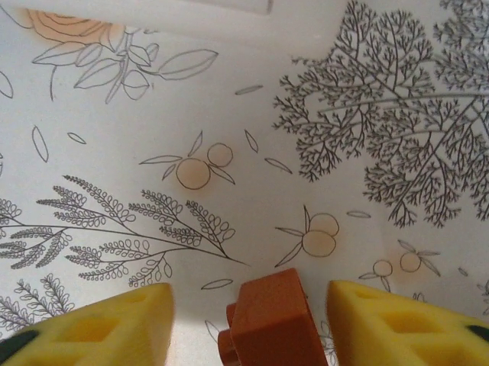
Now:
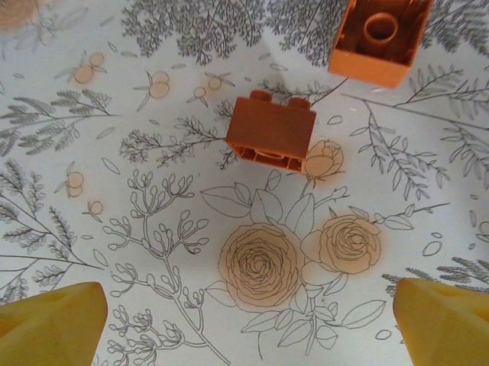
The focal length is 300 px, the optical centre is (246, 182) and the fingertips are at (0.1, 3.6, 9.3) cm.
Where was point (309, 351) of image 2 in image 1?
out of view
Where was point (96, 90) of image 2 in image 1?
[211, 209]
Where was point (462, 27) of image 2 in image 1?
out of view
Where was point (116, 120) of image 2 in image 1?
[238, 269]
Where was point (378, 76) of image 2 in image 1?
out of view
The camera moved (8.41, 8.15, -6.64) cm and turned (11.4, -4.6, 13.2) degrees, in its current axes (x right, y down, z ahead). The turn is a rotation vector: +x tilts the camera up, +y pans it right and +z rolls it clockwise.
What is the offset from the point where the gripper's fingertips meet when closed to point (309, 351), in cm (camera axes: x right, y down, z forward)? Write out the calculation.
In image 1: out of view, so can't triangulate
Estimated depth ≈ 12.9 cm
Right of the camera ≈ 2.8 cm
Down from the camera ≈ 7.4 cm
From the fingertips = (right, down, depth) - fingertips = (2.8, 7.4, 12.9) - (0.1, 3.6, 9.3) = (2.7, 3.8, 3.6) cm
If I closed now, would that point be between the fingertips? no
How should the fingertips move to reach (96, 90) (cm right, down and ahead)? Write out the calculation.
In image 1: (211, 209)
Lens distortion: small
Without the rotation = (211, 209) rotated by (-11.4, 4.6, -13.2) degrees = (249, 275)
Parallax in y = 275 - 90 = 185 px
Pixels from centre = 275 - 182 = 93 px
Depth = (focal length * move down - pixels from centre * move ahead) / parallax = (300 * 8.15 - 93 * (-6.64)) / 185 = (2445 - (-617.52)) / 185 = 3062.52 / 185 = 16.6 cm
Right of the camera ≈ -8.5 cm
Down from the camera ≈ -5.2 cm
From the fingertips = (right, down, depth) - fingertips = (-8.5, -5.2, 16.6) - (0.1, 3.6, 9.3) = (-8.6, -8.8, 7.3) cm
If I closed now, would that point be between the fingertips? no
